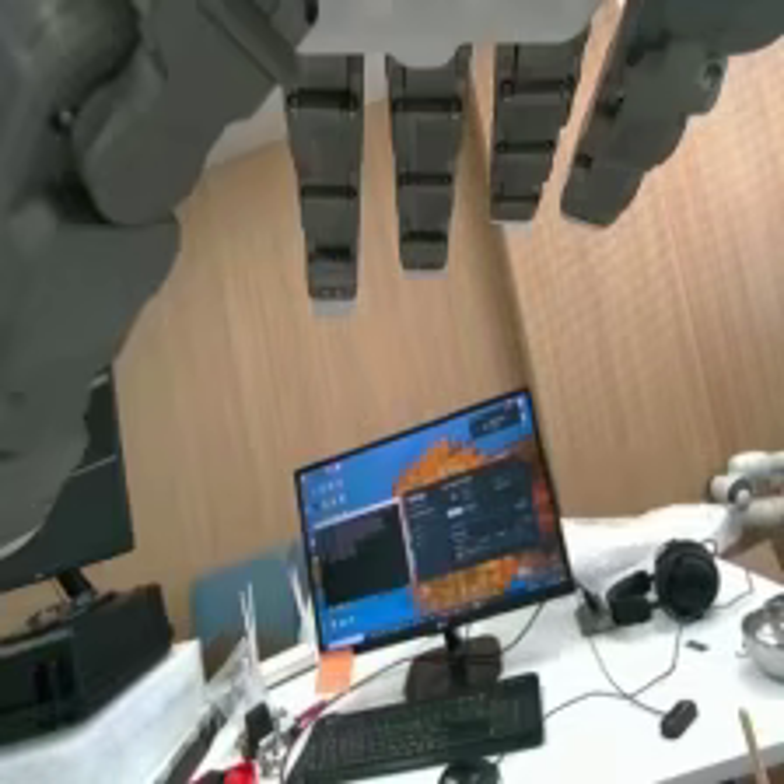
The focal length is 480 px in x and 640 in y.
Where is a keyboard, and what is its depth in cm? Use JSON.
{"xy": [505, 715], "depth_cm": 78.8}
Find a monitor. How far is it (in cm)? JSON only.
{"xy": [453, 519], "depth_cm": 101.2}
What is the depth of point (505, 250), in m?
2.571
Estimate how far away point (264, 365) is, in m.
2.882
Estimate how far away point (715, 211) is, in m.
2.647
